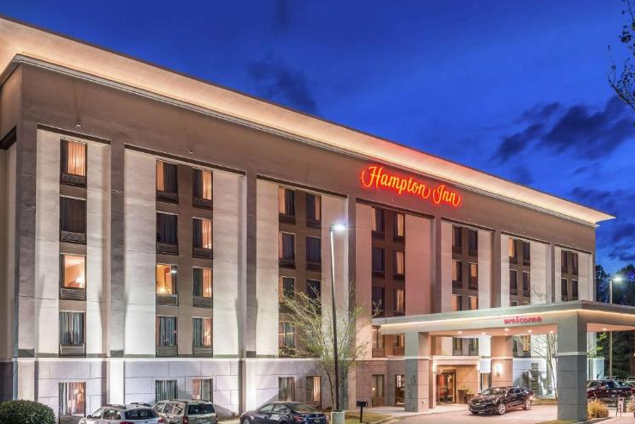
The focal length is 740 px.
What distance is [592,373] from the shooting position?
2751 inches

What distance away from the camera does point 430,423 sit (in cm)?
3763

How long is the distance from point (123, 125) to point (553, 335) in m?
37.6

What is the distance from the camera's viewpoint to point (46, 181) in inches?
1412

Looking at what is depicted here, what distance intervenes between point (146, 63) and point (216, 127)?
6051 mm

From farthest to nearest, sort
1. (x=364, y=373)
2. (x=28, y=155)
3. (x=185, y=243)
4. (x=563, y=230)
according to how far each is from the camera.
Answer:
(x=563, y=230)
(x=364, y=373)
(x=185, y=243)
(x=28, y=155)

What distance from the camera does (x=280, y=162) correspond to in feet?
152

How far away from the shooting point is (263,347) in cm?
4409

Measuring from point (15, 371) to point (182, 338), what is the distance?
9489 millimetres

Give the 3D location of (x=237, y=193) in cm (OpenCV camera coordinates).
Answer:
(-479, -113, 4417)

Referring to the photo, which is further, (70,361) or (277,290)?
(277,290)

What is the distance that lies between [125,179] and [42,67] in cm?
691

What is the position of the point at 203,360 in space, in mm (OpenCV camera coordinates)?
(-6332, 8243, 40611)

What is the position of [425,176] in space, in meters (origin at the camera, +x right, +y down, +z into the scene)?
(8.18, -2.66, 56.83)

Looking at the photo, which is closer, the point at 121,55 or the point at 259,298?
the point at 121,55

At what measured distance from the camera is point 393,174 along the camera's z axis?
178ft

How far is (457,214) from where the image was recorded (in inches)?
2342

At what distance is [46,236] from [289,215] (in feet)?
54.2

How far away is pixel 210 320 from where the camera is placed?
41.9 meters

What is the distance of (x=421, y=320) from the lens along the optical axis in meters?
46.2

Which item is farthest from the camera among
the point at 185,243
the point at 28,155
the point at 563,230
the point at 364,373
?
the point at 563,230

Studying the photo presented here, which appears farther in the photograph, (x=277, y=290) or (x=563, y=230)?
(x=563, y=230)

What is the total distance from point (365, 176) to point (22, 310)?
1023 inches
